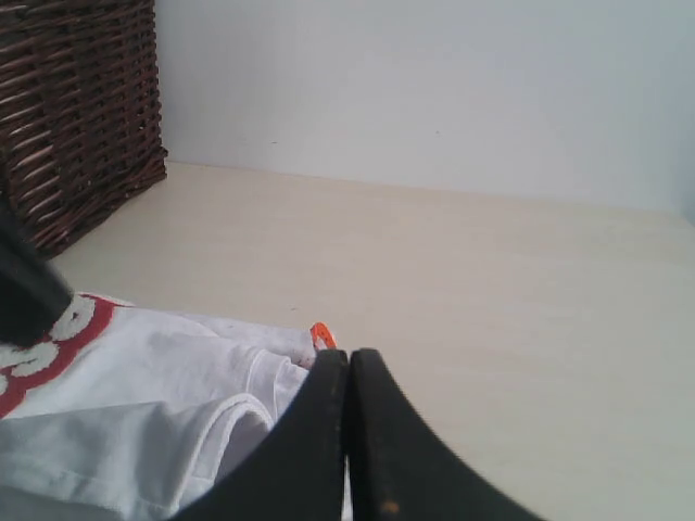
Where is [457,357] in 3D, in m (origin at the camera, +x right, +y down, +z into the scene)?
(0.089, 0.094, 0.428)

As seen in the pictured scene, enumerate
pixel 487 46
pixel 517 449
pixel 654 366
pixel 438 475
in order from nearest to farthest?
pixel 438 475 → pixel 517 449 → pixel 654 366 → pixel 487 46

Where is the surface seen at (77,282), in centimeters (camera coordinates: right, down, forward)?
(-23.5, 3.8, 47.2)

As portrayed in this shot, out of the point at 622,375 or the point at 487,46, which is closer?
the point at 622,375

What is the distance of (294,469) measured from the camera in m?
0.072

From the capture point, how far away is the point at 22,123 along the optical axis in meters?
0.434

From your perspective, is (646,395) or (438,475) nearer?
(438,475)

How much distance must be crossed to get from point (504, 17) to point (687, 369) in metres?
0.407

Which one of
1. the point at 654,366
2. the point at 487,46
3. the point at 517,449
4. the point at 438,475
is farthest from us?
the point at 487,46

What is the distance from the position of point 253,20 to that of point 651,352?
53.9cm

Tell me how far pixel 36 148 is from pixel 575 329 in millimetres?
489

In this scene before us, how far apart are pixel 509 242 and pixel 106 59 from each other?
46.4 cm

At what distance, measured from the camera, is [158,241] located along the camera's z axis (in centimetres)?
54.7

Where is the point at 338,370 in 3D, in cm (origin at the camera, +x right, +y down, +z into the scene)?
(-0.1, 2.5, 10.3)

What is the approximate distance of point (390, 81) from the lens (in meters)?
0.658

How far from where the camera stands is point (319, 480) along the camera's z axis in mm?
69

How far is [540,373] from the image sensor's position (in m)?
0.420

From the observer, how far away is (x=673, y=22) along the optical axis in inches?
23.53

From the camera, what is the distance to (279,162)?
0.728 metres

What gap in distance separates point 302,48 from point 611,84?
1.212ft

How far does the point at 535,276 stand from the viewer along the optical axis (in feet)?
1.809

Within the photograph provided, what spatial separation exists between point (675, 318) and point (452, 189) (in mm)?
311

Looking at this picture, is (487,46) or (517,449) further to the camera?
(487,46)
